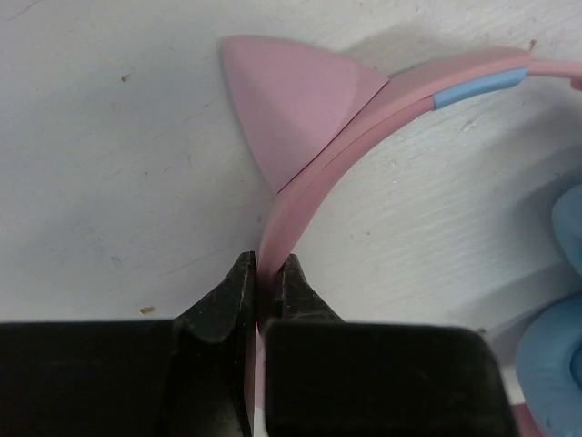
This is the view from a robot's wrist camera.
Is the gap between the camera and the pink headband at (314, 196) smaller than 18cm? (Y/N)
Y
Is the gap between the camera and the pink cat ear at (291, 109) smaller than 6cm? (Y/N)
N
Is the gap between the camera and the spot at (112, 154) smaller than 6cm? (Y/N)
N
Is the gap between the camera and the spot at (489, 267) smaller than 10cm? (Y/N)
N
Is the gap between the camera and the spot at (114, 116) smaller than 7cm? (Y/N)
N
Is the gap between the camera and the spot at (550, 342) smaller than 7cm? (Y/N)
N
